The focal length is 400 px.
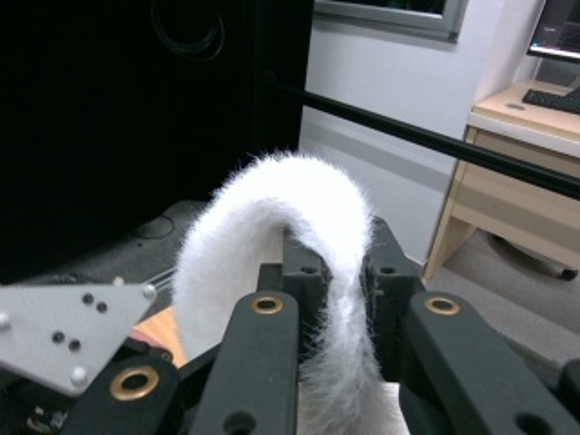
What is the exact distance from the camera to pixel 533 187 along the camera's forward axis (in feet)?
4.00

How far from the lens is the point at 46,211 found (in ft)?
4.41

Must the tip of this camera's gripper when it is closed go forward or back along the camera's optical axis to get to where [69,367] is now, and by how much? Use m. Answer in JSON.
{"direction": "forward", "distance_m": 0.056}

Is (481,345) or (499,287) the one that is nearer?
(481,345)

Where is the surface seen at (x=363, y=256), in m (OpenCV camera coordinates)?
(0.017, 0.009, 0.093)

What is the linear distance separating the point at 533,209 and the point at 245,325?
142.0 cm

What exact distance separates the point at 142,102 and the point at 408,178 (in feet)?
3.32

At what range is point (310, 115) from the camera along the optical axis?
1.69 m

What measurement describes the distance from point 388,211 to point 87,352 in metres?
1.51

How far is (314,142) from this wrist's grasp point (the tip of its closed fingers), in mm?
1664

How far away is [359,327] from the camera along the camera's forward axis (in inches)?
3.34

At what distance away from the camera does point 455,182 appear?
4.549ft

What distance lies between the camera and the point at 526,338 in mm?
1365

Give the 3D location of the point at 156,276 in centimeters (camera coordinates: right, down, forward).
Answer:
(-53.5, 23.7, 159.7)

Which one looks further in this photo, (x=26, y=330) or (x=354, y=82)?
(x=354, y=82)

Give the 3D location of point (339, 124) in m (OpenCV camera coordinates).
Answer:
(0.205, -0.382, 1.607)

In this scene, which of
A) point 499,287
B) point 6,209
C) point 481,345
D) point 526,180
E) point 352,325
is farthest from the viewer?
point 499,287

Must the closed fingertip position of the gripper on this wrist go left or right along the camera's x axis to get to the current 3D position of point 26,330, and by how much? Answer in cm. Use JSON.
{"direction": "left", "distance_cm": 11.9}

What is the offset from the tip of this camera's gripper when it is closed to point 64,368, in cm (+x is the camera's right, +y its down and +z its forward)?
(-10.6, 5.7, 5.4)

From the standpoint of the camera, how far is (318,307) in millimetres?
85

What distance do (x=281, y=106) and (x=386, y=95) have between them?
409 mm

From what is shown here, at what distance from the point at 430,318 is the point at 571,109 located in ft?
4.90

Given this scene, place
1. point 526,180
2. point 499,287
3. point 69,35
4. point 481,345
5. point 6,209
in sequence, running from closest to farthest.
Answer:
1. point 481,345
2. point 526,180
3. point 69,35
4. point 6,209
5. point 499,287

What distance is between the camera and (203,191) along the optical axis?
186.6cm

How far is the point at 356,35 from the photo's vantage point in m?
1.37

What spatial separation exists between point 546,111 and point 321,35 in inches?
32.08

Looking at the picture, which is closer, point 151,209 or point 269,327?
point 269,327
